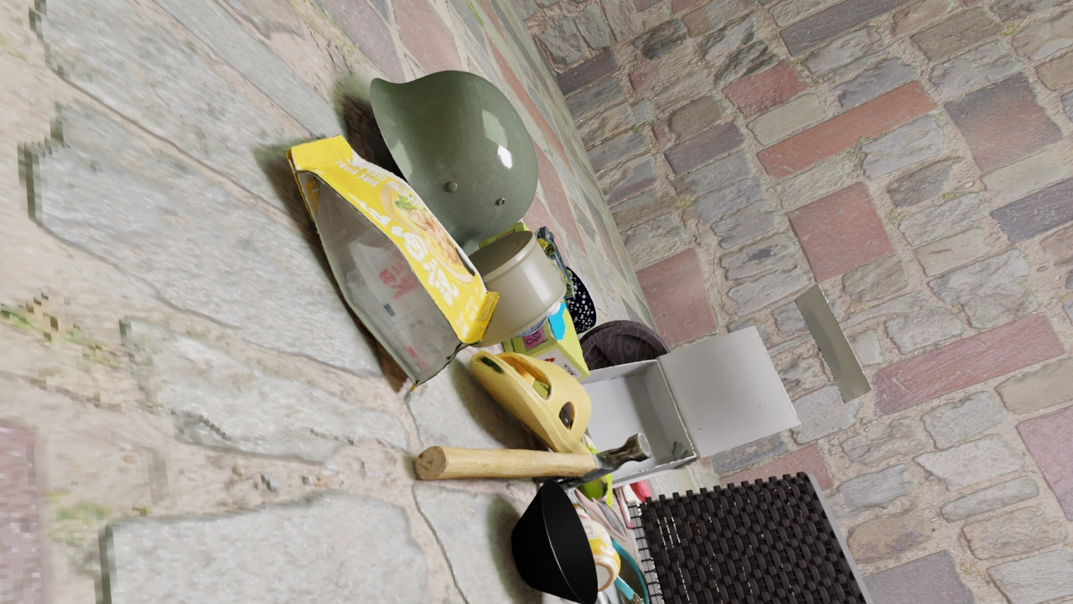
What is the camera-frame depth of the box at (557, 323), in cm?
107.9
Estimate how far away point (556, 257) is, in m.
1.034
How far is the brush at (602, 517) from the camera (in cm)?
92.6
